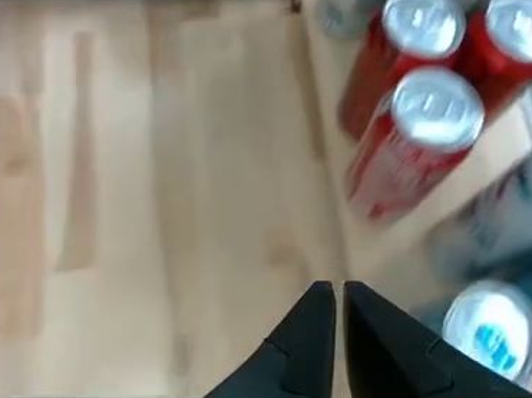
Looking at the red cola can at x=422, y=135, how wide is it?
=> 6.1 centimetres
